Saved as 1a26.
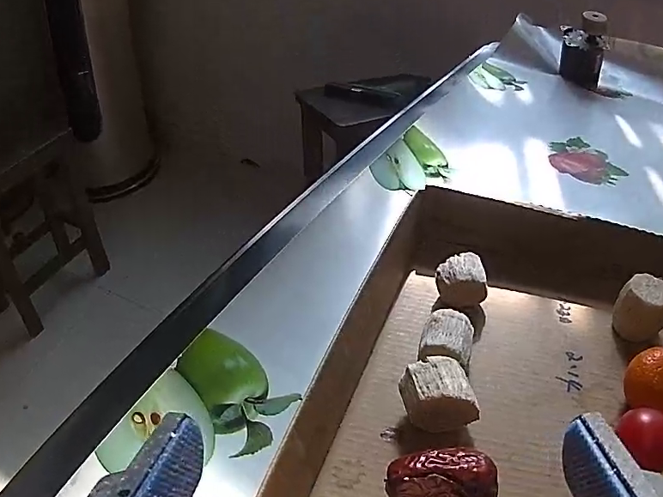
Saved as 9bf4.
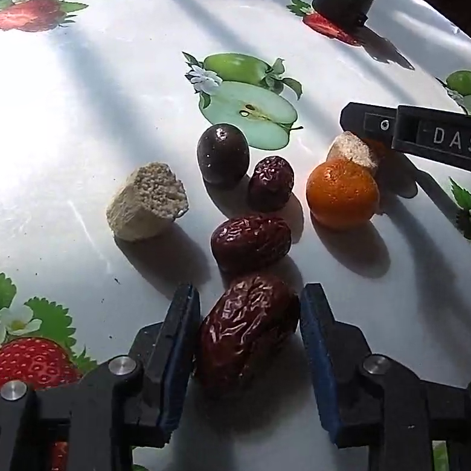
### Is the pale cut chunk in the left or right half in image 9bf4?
left

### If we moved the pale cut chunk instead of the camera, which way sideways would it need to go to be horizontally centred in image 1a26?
left

